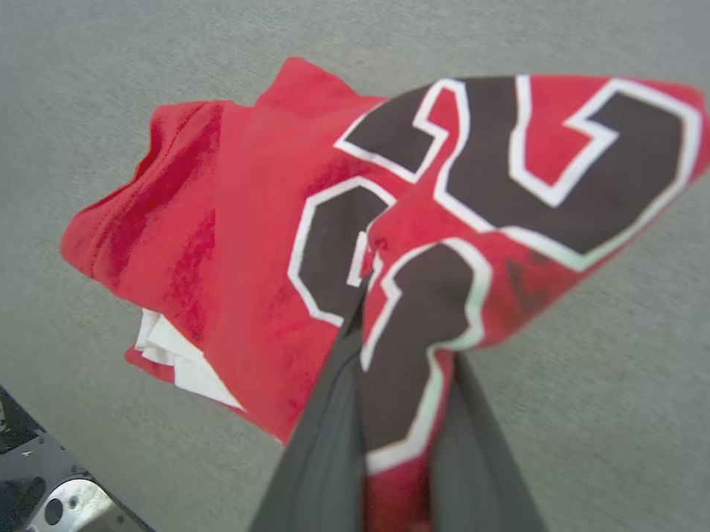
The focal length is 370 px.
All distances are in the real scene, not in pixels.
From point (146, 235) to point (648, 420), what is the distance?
9.71 inches

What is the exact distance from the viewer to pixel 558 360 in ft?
0.554

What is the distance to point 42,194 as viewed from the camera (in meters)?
0.251

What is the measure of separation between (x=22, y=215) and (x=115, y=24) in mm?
153

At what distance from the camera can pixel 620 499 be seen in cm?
15.3

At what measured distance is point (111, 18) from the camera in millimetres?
276

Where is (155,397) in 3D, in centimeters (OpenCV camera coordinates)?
(-11.0, 7.2, 20.9)

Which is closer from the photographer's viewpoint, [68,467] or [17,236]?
[17,236]

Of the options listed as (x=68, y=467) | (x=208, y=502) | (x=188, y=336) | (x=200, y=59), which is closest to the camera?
(x=188, y=336)

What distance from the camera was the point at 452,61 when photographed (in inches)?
8.58

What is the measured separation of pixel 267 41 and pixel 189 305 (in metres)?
0.188

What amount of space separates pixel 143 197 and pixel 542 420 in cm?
21.0

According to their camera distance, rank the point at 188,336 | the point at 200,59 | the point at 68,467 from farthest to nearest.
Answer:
the point at 68,467, the point at 200,59, the point at 188,336

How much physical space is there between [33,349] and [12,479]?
1.140 ft

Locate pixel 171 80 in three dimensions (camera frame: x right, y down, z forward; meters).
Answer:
(-0.121, -0.123, 0.247)

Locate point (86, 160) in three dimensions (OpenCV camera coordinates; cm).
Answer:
(-17.5, -6.9, 24.7)

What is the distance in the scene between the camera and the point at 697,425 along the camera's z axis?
0.152 m

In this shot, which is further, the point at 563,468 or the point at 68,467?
the point at 68,467

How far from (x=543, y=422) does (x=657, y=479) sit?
2.28 inches

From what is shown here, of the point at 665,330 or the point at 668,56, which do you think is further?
the point at 668,56

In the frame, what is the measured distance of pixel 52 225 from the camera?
24.4 cm

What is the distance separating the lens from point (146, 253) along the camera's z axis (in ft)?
0.538

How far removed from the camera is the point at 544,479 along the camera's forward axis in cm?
16.1
